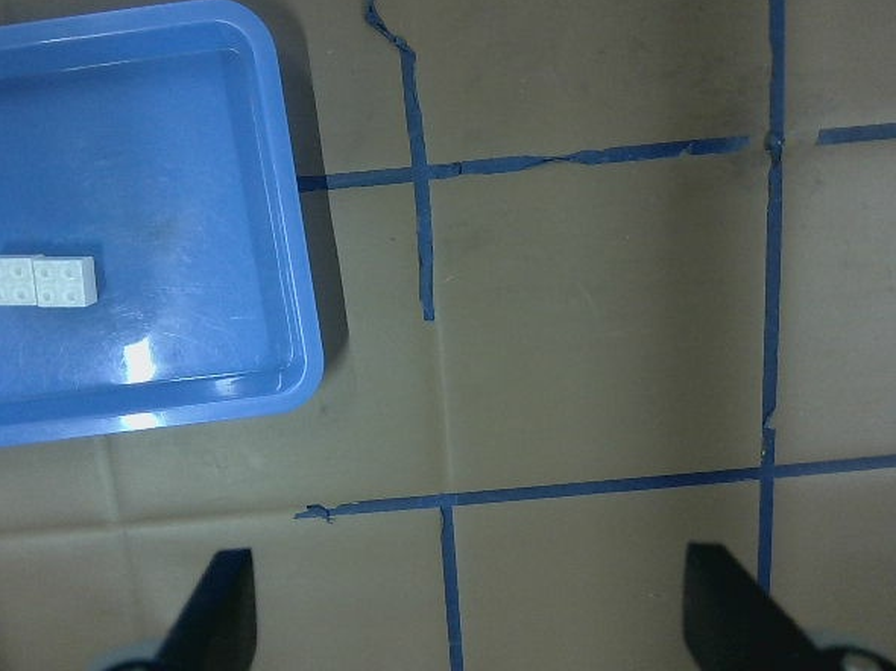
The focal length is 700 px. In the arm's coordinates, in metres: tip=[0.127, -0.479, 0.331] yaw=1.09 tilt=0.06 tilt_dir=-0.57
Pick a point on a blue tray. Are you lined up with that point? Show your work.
Blue tray: at (117, 138)
Where the gripper would land: (434, 315)
Gap right in the picture ≈ -0.208 m
Gap up in the picture ≈ 0.124 m
Picture right, in the arm's axes = (cos(yaw), sin(yaw)) = (cos(1.09), sin(1.09)) = (0.462, 0.887)
Picture up, in the arm's axes = (-sin(yaw), cos(yaw)) = (-0.887, 0.462)
Move = gap right × picture right + gap up × picture up = -0.208 × (0.462, 0.887) + 0.124 × (-0.887, 0.462) = (-0.206, -0.127) m
Target = tip + move = (0.127, -0.479) + (-0.206, -0.127) = (-0.079, -0.606) m
Length of the move = √((-0.206)² + (-0.127)²) = 0.242 m
Lined up (within 0.02 m)? 0.242 ≥ 0.02, so no
